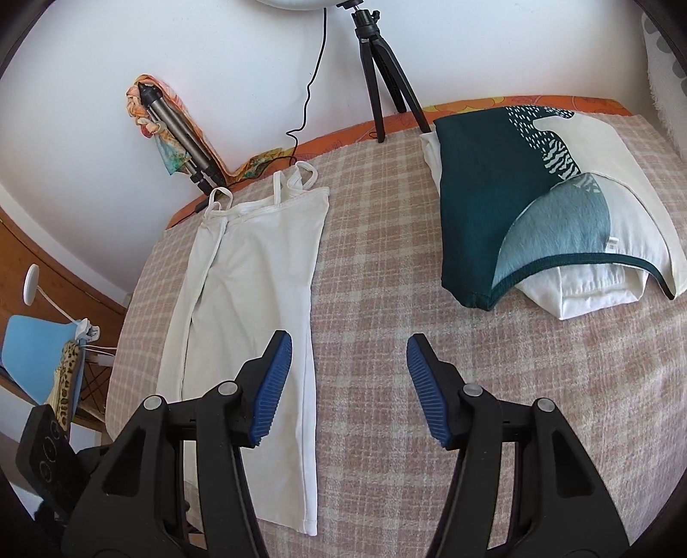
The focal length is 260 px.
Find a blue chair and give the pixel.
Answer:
(34, 348)

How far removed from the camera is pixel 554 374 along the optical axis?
13.5cm

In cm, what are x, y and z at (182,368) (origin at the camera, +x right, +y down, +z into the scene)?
(-21.7, 12.8, 28.6)

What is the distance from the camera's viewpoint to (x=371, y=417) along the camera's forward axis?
18.1 centimetres

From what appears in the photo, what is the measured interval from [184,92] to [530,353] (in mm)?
652

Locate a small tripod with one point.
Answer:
(387, 73)

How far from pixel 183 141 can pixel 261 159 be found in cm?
17.4

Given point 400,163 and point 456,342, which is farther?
point 400,163

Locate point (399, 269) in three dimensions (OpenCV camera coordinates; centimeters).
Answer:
(4.9, -0.2, 24.0)

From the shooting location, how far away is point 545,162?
0.171m

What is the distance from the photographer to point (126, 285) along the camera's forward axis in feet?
4.140

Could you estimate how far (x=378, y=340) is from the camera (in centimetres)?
21.2

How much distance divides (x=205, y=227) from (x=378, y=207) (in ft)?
1.048

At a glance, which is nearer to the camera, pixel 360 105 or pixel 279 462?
pixel 279 462

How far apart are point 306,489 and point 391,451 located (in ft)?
0.264

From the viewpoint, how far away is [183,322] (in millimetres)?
333

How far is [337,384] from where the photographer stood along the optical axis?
0.679 feet

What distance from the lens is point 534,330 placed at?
15.9cm

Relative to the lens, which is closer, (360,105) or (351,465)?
(351,465)
